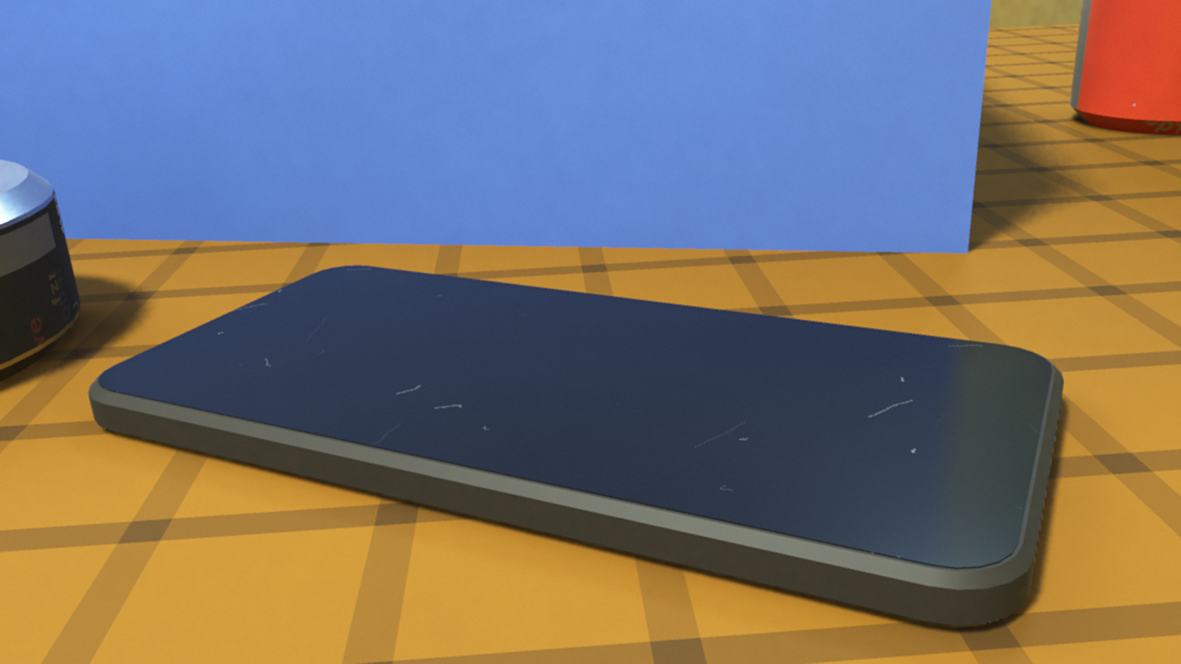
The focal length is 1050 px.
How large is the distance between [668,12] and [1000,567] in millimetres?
167

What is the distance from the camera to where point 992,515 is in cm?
13.4

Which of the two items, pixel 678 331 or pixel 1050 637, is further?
pixel 678 331

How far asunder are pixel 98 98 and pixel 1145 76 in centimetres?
33.7

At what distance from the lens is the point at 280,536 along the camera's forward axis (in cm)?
15.2

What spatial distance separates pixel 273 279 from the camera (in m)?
0.263

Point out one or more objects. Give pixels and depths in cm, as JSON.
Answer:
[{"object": "phone", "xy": [634, 429], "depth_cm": 16.1}]

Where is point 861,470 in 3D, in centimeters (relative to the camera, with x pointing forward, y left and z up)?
(14.6, -3.8, -1.9)

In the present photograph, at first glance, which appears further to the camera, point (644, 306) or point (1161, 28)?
point (1161, 28)

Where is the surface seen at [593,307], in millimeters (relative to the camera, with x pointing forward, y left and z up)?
(211, -1, 5)

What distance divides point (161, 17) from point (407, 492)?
181 millimetres

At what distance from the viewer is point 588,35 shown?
257 mm

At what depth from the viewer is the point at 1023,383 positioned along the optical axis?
17.0 cm

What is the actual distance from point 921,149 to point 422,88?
125mm

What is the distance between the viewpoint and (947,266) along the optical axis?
25.1 cm

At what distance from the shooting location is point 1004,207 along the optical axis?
0.971ft

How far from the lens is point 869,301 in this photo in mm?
231
